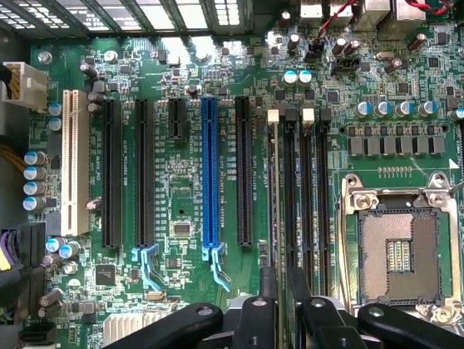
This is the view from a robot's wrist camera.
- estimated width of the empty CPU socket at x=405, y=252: 4.9 cm
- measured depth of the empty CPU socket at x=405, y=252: 20.4 cm
